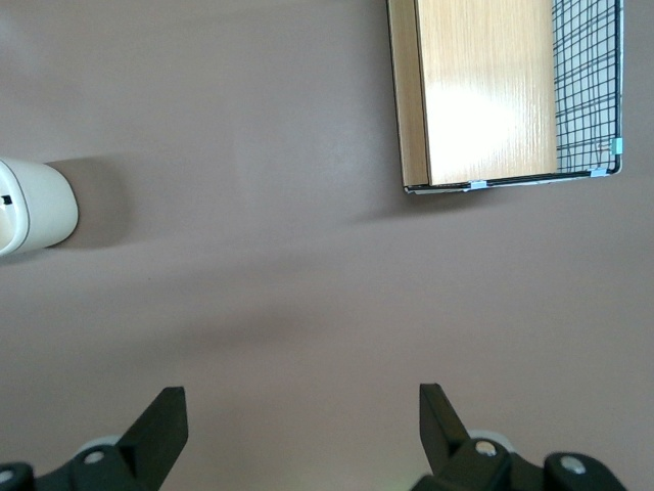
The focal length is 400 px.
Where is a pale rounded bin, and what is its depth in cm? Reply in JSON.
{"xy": [39, 214], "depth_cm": 50.9}
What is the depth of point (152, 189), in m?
0.610
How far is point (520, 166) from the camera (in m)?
0.475
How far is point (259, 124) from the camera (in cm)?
60.3
